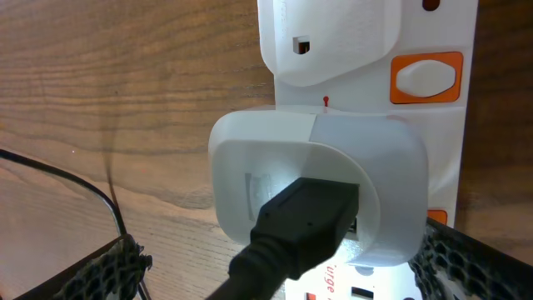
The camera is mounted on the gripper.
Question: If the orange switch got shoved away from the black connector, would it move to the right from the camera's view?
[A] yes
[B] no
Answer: [A]

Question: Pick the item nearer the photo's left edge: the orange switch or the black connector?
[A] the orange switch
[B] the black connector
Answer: [B]

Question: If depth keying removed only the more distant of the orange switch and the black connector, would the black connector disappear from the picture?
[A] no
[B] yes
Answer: [A]

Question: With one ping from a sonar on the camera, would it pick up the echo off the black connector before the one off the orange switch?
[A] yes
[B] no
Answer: [A]

